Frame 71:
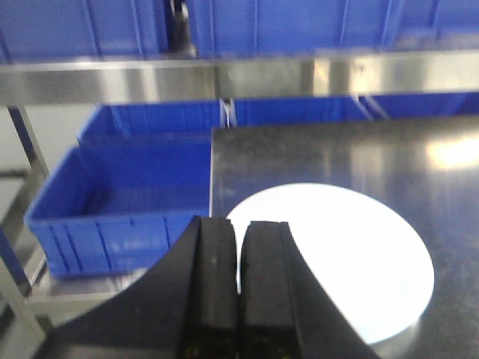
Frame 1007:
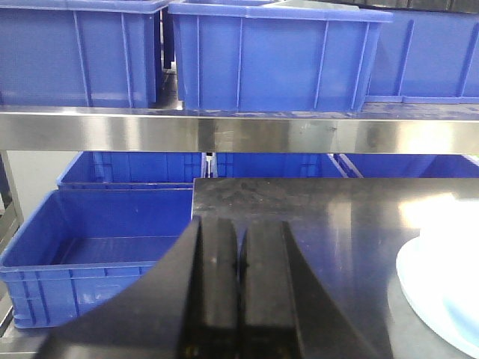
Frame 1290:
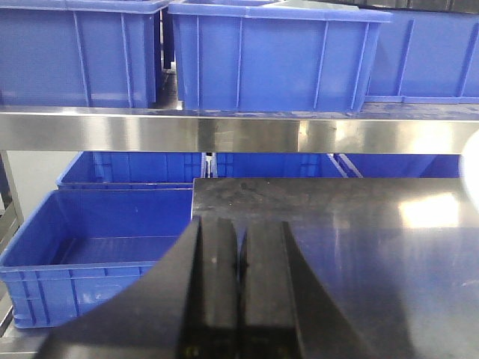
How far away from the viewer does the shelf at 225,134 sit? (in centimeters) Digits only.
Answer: 57.0
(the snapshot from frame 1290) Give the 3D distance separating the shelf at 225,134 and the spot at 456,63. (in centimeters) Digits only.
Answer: 49.3
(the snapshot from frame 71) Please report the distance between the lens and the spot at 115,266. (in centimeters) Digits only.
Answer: 83.9
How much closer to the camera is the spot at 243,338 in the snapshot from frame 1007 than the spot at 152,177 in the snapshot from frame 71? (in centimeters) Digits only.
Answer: 103.2
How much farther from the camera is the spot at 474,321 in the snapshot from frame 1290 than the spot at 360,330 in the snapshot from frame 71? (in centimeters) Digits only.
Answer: 7.0
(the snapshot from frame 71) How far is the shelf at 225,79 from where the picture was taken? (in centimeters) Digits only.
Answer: 53.4
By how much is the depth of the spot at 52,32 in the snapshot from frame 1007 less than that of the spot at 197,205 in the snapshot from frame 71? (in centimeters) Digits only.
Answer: 49.7
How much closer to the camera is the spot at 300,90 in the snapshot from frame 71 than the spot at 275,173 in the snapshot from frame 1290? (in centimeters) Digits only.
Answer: 59.1
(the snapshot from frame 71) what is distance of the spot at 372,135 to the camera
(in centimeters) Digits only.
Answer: 52.9
